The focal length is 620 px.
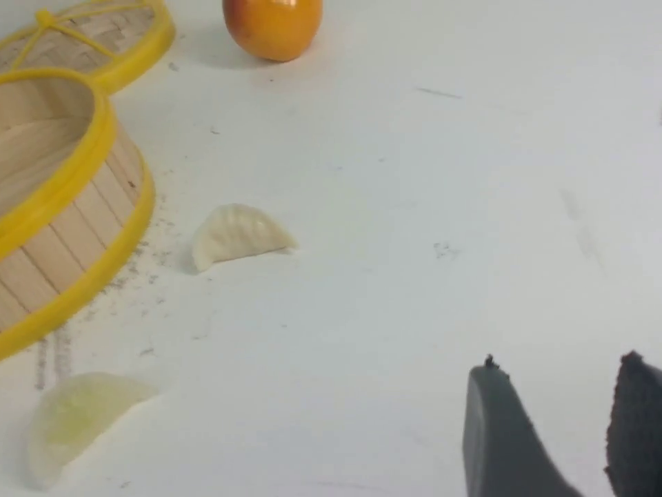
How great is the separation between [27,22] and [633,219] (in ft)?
2.36

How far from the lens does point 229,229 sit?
1.140 feet

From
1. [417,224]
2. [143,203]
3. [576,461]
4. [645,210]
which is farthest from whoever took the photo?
[143,203]

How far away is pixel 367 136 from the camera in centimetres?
41.1

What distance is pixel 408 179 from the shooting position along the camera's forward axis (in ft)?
1.21

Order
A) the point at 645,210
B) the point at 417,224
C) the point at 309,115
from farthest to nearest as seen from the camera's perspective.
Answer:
the point at 309,115, the point at 417,224, the point at 645,210

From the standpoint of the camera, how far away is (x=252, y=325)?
317 millimetres

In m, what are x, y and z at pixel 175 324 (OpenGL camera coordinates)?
(-0.083, -0.040, -0.332)

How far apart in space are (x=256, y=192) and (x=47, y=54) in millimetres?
319

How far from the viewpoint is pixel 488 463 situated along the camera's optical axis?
8.5cm

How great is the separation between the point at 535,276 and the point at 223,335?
15.4cm

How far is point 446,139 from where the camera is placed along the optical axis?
0.39m

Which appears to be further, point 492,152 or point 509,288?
point 492,152

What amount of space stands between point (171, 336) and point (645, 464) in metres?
0.27

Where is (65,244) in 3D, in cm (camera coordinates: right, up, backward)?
(-14.7, 0.2, -34.3)

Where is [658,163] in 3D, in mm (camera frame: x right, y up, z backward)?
(166, 43, -326)

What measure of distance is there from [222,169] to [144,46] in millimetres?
218

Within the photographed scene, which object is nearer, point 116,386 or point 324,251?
point 116,386

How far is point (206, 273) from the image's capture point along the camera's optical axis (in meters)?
0.35

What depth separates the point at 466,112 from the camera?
401mm

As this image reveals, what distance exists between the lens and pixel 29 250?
32.8cm

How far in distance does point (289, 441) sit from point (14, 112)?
366 millimetres

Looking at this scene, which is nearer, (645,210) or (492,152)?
(645,210)
